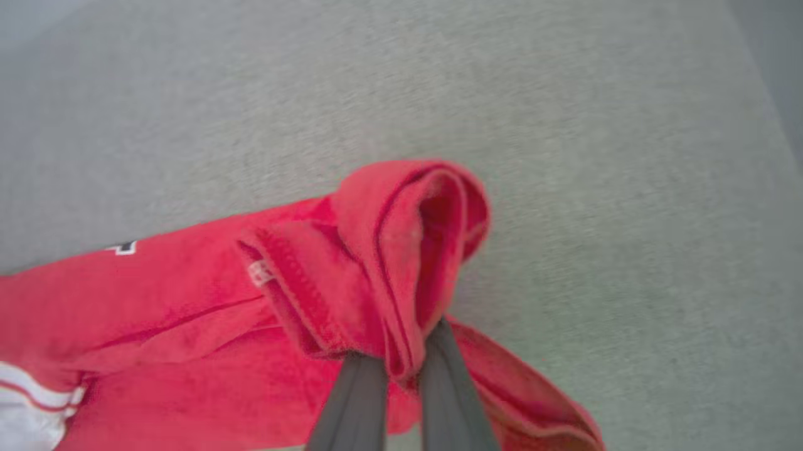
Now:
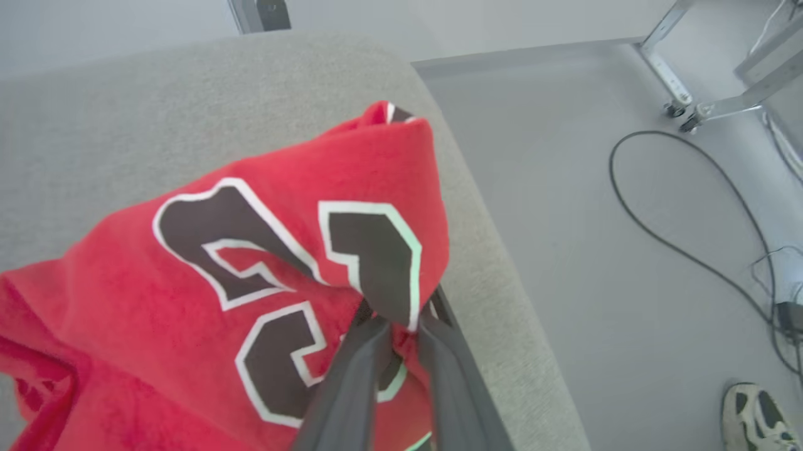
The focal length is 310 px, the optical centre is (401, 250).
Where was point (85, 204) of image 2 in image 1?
[261, 53]
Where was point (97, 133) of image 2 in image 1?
out of view
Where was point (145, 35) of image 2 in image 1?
out of view
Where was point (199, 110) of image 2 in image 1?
out of view
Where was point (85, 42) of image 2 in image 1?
out of view
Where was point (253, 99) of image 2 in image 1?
out of view
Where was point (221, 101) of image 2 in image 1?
out of view
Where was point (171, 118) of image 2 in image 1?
out of view
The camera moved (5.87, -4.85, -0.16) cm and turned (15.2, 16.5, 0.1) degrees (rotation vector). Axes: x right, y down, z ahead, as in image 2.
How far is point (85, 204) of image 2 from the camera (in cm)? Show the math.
Match in image 1: (261, 53)
Lens distortion: too large to triangulate
Depth: about 20.2 cm
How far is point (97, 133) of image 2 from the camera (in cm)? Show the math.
Match in image 1: out of view, so can't triangulate
Depth: about 23.2 cm
